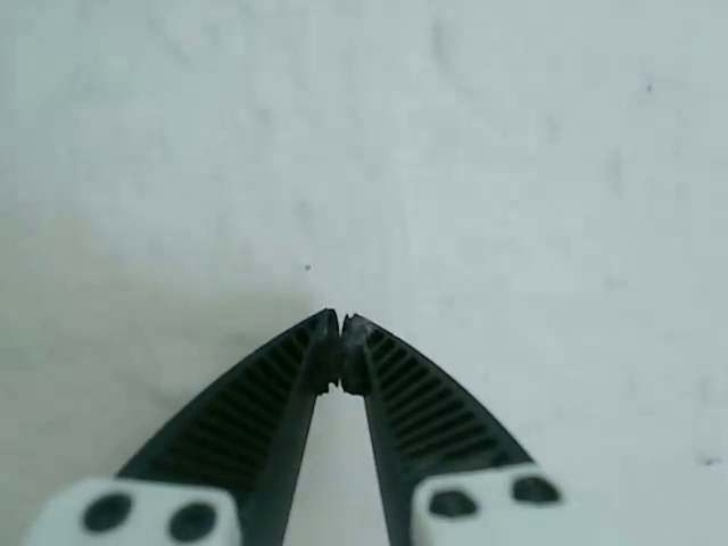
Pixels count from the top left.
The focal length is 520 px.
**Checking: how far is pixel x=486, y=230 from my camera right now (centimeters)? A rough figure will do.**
15 centimeters.

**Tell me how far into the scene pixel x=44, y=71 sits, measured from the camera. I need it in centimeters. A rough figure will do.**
12 centimeters.

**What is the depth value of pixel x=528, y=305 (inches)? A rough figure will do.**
6 inches.

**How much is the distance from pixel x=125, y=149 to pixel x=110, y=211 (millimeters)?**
15 millimeters.

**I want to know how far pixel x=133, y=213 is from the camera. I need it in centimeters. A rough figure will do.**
13 centimeters.

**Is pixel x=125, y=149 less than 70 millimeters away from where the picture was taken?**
Nope.

